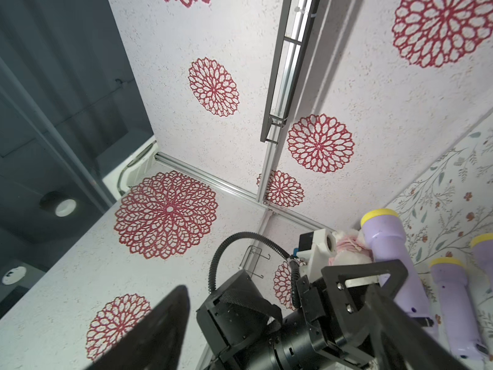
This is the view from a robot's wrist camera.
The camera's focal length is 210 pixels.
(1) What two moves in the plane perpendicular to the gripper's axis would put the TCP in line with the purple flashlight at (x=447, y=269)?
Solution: Shift 26.6 centimetres right and 17.3 centimetres down.
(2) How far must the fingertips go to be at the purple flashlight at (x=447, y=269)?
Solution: Estimated at 36.2 centimetres.
